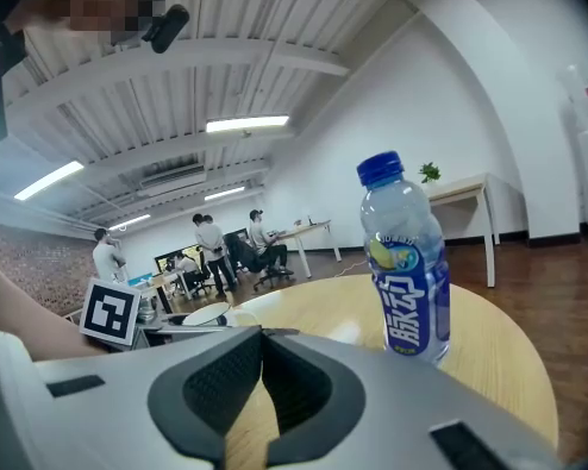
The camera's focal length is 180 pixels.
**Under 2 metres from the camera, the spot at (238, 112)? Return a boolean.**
false

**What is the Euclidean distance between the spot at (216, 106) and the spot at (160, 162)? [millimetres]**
1673 millimetres

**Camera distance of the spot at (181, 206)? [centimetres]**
445.7 centimetres

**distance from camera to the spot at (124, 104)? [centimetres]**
127.5 centimetres

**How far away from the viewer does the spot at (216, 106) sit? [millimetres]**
2196 millimetres

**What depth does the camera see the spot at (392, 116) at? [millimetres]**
1968 millimetres

